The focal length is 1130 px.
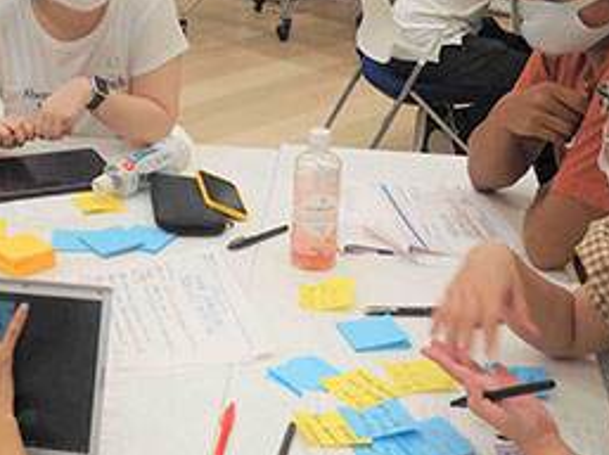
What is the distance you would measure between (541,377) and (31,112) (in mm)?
1395

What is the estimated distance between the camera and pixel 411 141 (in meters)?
4.85

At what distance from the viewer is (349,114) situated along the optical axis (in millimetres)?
5076

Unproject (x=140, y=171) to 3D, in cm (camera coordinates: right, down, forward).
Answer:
(-33, -11, 224)

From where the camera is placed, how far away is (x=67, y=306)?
4.57 ft

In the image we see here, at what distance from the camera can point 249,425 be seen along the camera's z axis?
156 cm

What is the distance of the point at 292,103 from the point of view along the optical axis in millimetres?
5165

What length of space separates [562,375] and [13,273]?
87 cm

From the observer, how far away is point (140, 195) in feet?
7.31

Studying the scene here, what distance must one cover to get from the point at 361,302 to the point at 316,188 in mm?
205

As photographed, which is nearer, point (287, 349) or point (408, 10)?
point (287, 349)

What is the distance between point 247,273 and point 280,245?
0.43 ft

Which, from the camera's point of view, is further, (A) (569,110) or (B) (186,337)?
(A) (569,110)

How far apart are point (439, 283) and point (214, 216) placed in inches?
16.5

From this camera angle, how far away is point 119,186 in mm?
2215

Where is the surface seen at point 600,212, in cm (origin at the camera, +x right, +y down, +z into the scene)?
(49, -3, 199)

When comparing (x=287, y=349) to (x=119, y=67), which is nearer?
(x=287, y=349)

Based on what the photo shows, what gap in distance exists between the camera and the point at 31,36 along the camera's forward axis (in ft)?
8.41

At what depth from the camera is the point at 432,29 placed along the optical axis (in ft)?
12.2

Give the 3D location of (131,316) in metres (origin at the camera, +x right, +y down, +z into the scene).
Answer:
(-0.27, 0.14, 1.78)

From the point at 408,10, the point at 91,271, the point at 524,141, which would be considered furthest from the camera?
the point at 408,10

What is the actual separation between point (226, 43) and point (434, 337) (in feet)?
15.0

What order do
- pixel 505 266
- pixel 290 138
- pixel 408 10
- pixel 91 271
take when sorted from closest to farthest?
pixel 505 266 < pixel 91 271 < pixel 408 10 < pixel 290 138
